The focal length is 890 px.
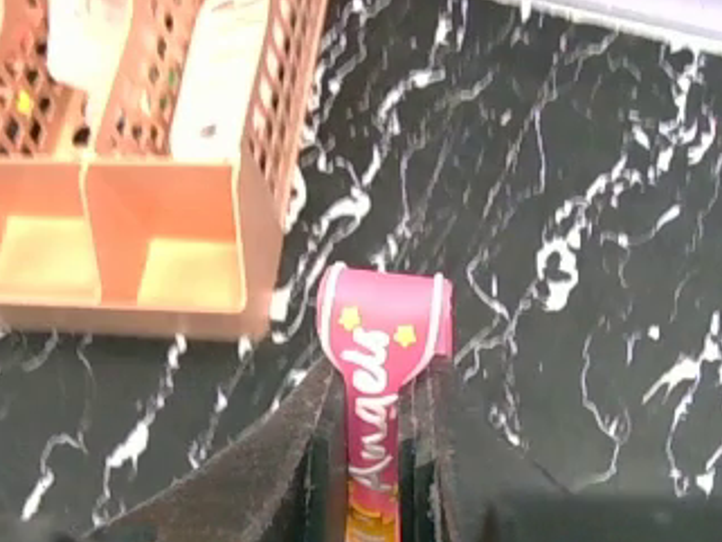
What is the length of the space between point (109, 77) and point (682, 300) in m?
0.336

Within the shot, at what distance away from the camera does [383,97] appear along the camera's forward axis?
1.858ft

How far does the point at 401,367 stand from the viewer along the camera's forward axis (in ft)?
0.412

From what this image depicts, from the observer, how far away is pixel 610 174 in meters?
0.514

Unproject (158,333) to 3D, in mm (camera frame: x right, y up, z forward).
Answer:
(-115, -36, 514)

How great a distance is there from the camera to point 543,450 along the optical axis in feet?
1.477

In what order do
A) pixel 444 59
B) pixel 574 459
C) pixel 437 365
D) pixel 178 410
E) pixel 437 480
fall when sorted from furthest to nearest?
pixel 444 59
pixel 178 410
pixel 574 459
pixel 437 365
pixel 437 480

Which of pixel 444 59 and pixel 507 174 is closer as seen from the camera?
pixel 507 174

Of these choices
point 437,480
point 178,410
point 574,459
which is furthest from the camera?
point 178,410

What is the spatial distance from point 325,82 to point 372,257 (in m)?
0.135

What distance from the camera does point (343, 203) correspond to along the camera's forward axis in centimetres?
53.7

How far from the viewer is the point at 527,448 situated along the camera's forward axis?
45.2 centimetres

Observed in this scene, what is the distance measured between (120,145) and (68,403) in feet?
0.486

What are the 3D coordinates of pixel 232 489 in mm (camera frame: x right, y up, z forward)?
(-12, -21, 87)

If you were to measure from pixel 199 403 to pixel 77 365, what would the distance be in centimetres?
7.9

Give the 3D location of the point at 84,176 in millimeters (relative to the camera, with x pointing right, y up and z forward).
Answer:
(-142, 49, 466)

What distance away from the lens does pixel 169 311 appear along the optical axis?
484 millimetres

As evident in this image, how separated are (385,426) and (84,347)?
0.423 metres

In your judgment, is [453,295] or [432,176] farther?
[432,176]

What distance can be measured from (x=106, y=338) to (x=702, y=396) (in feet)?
1.096

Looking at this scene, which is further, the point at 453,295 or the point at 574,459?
the point at 453,295

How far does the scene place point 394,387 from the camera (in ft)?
0.420

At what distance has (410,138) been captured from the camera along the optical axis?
550 mm
